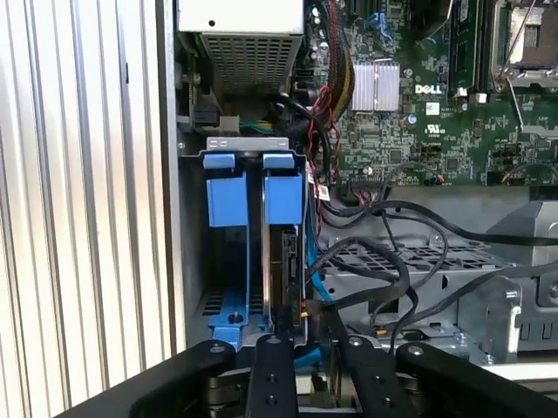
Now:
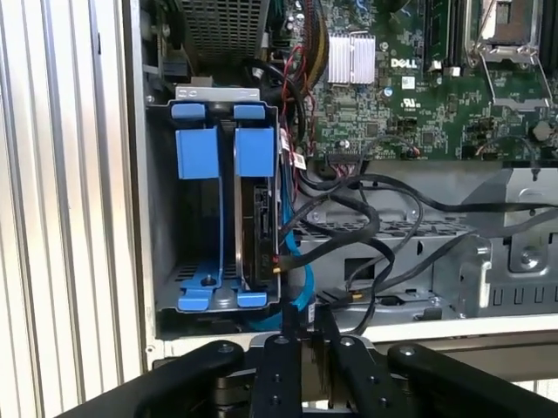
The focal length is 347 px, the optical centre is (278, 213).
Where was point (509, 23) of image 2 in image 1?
[538, 47]
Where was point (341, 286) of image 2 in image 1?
[364, 319]
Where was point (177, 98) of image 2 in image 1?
[208, 149]
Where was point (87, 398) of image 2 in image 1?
hidden
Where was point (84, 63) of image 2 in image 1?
[112, 93]
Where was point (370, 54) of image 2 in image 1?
[395, 81]
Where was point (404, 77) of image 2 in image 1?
[429, 103]
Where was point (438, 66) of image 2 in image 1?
[464, 93]
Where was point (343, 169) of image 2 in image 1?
[366, 196]
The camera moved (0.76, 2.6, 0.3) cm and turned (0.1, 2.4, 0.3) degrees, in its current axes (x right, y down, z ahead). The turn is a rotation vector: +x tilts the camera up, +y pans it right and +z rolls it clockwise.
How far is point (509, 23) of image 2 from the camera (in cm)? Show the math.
Same point in image 1: (538, 47)
Lens distortion: small
With the camera's turn undone = (538, 47) rotated by (-0.1, -2.4, -0.3) degrees = (515, 51)
Disparity in y = 51 − 23 = 28 px
Pixels from centre = 51 − 213 = -162 px
Depth = (focal length × move down − pixels from centre × move ahead) / disparity = (347 × 2.6 − (-162) × 0.3) / 28 = (902.2 − (-48.6)) / 28 = 950.8 / 28 = 34.0 cm
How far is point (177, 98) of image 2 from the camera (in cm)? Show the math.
Same point in image 1: (208, 149)
Lens distortion: small
With the camera's turn undone = (208, 149) rotated by (-0.1, -2.4, -0.3) degrees = (192, 149)
Disparity in y = 149 − 98 = 51 px
Pixels from centre = 149 − 213 = -64 px
Depth = (focal length × move down − pixels from centre × move ahead) / disparity = (347 × 2.6 − (-64) × 0.3) / 51 = (902.2 − (-19.2)) / 51 = 921.4 / 51 = 18.1 cm
